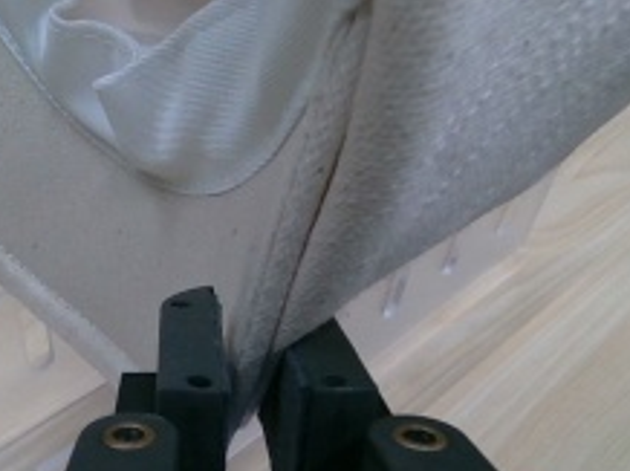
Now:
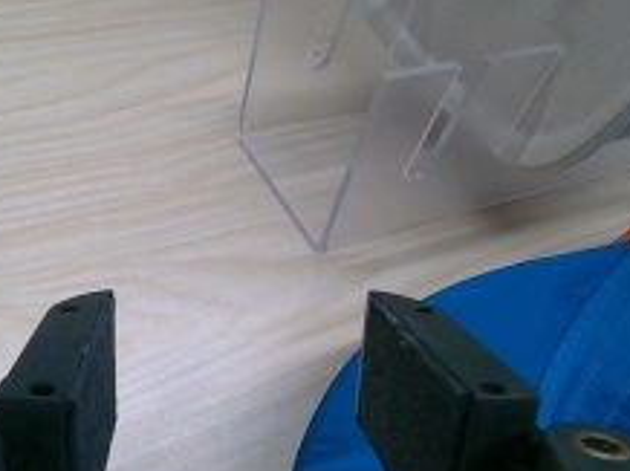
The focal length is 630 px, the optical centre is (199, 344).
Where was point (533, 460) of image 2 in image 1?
on the gripper
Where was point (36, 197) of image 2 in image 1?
out of view
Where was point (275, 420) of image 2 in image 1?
out of view
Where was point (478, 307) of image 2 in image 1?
out of view
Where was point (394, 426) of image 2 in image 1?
on the gripper
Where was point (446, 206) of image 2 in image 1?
out of view
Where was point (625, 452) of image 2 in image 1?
on the gripper
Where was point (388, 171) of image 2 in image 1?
out of view
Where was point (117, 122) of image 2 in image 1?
out of view
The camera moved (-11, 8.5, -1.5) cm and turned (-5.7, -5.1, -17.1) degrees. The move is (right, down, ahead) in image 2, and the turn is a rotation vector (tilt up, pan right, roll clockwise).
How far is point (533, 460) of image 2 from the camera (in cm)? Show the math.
Match in image 1: it moves with the camera, so can't triangulate
Depth ≈ 7.6 cm
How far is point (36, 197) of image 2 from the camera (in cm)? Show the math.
Match in image 1: out of view, so can't triangulate
Depth ≈ 21.9 cm
